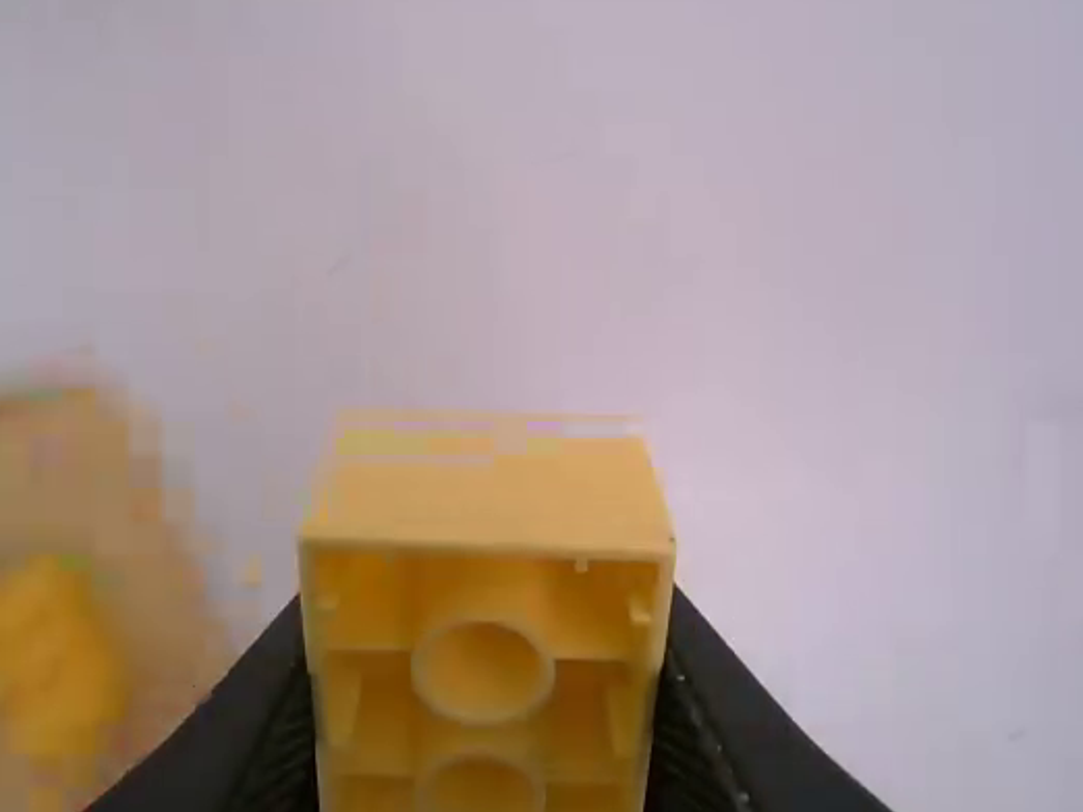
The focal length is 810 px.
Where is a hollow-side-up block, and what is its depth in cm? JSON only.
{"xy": [486, 555], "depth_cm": 6.7}
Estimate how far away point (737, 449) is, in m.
0.297
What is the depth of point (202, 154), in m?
0.325
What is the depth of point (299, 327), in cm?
30.7
